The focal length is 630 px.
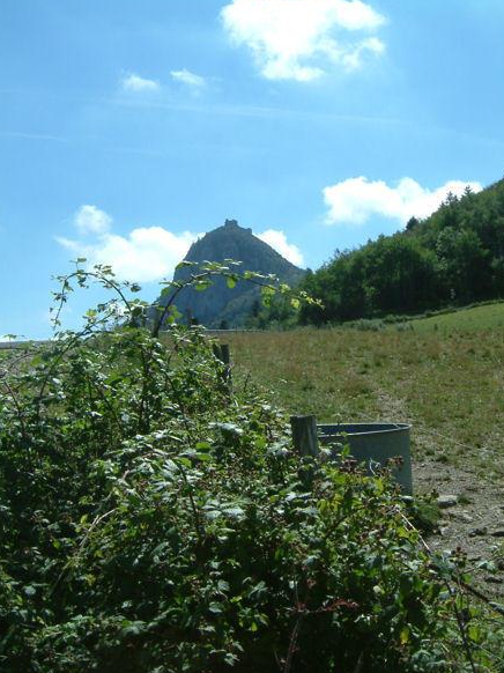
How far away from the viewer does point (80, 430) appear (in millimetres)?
4203

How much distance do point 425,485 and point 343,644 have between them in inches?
223

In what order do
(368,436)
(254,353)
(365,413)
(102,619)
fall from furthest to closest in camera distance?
(254,353) → (365,413) → (368,436) → (102,619)

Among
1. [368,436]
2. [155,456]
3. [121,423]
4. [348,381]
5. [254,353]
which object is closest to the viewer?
[155,456]

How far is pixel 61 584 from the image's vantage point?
2.96 meters

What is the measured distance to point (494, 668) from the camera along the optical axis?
2554 mm

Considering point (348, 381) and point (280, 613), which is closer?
point (280, 613)

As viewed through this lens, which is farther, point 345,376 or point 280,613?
point 345,376

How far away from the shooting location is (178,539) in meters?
2.36

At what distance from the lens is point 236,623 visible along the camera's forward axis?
8.67 ft

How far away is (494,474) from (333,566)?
6.49 m

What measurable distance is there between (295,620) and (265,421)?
1.38 m

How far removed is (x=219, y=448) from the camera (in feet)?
11.3

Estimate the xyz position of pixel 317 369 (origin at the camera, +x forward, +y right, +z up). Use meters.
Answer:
(18.09, 1.87, -0.94)

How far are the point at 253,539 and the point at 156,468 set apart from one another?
1.75 feet

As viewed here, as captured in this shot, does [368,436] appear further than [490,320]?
No

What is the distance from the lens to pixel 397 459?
324 centimetres

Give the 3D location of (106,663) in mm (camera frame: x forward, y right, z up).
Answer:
(2190, -502, -1131)

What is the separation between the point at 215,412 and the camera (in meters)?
4.38

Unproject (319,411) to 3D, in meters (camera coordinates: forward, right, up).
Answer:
(12.28, 1.31, -1.45)

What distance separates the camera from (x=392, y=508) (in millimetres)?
2771

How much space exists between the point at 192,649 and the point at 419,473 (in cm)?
687

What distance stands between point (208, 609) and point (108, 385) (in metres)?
2.09
